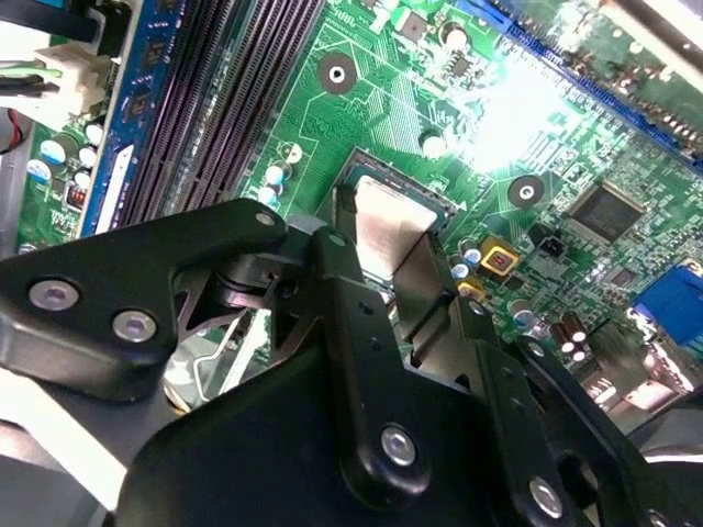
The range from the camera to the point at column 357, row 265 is 11 centimeters.
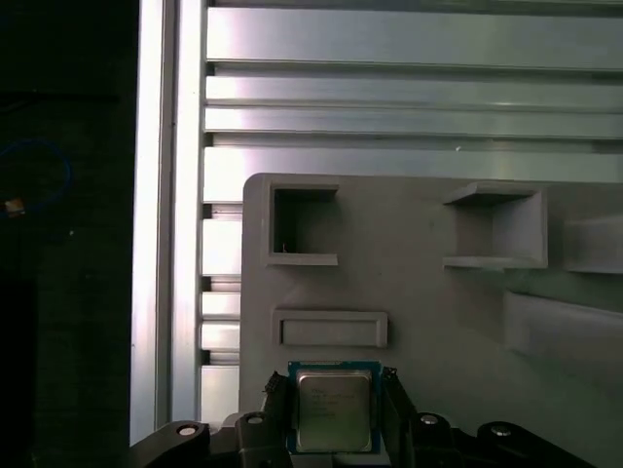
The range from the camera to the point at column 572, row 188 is 21 centimeters.
